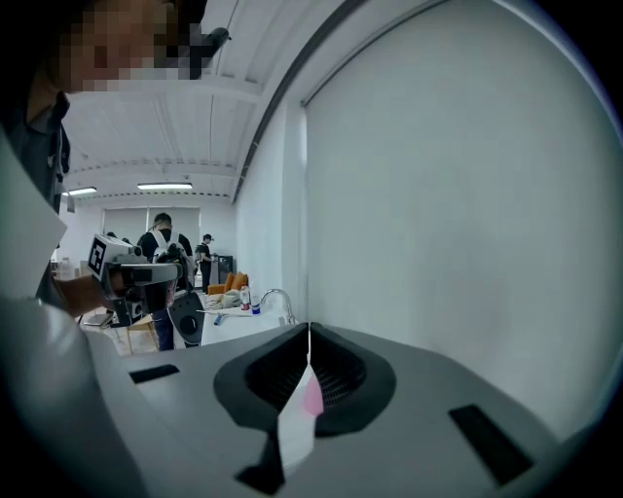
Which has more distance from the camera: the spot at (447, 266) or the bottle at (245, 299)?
bottle at (245, 299)
